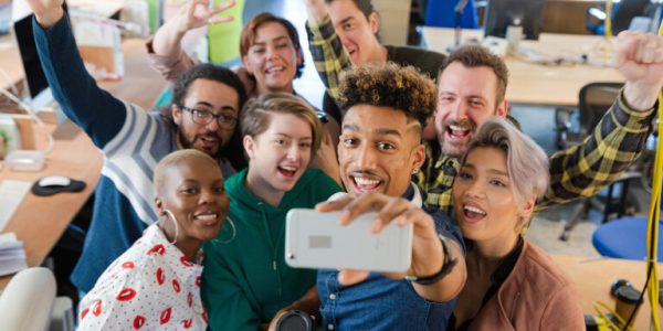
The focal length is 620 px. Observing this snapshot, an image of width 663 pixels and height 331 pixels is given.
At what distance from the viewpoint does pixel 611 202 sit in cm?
431

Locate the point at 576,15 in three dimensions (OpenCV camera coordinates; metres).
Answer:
(2.74, -1.67, 6.93)

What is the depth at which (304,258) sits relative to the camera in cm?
99

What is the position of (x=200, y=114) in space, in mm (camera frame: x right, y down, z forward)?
(-441, -173, 2086)

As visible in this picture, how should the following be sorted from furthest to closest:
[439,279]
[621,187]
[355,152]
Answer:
1. [621,187]
2. [355,152]
3. [439,279]

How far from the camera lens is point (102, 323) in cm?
142

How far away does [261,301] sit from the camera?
1.74 metres

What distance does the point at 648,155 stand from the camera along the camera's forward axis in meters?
4.64

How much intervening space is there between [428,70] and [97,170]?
172cm

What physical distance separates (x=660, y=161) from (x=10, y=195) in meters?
2.65

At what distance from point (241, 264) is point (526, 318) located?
30.2 inches

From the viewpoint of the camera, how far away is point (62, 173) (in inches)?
122

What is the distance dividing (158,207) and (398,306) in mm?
692

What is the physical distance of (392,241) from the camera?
100 centimetres

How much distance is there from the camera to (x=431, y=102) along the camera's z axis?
156cm

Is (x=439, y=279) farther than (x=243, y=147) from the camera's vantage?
No

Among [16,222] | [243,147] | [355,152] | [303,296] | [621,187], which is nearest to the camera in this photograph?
[355,152]

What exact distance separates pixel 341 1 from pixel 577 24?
204 inches

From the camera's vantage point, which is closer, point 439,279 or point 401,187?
point 439,279

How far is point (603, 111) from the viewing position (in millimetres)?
4016

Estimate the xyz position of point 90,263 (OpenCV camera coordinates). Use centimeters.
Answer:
(-84, 34, 215)

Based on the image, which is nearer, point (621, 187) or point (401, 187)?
point (401, 187)

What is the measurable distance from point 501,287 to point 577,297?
19 centimetres
